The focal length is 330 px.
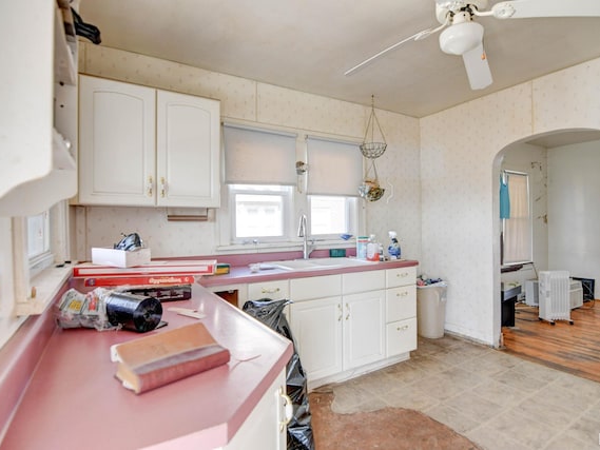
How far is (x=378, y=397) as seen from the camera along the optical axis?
2.34 m

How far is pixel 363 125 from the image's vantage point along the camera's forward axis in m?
3.52

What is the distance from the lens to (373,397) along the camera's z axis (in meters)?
2.34

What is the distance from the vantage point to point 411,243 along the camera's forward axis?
12.8ft

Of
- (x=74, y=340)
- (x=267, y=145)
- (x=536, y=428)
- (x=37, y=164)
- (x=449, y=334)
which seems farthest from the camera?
(x=449, y=334)

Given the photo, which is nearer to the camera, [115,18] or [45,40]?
[45,40]

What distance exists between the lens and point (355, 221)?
3.45 meters

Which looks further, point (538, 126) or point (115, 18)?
point (538, 126)

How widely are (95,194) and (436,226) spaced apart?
3333 mm

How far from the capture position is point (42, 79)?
0.53 m

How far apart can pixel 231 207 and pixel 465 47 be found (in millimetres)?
1995

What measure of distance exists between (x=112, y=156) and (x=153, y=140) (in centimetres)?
26

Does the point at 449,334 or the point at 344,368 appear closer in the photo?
the point at 344,368

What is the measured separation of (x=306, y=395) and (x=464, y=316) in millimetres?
2442

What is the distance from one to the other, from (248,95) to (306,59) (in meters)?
0.61

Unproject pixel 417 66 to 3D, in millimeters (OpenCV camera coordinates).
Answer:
(945, -1274, 2640)

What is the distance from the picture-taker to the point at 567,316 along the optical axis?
3988mm

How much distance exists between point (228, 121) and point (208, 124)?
0.39 metres

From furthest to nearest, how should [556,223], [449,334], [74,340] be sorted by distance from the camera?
[556,223] > [449,334] > [74,340]

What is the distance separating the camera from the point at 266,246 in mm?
2908

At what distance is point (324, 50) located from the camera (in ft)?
7.86

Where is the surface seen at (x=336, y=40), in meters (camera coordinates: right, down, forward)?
(0.26, -1.27, 2.27)

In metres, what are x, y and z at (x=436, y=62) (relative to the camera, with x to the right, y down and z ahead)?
(1.07, -1.27, 2.56)
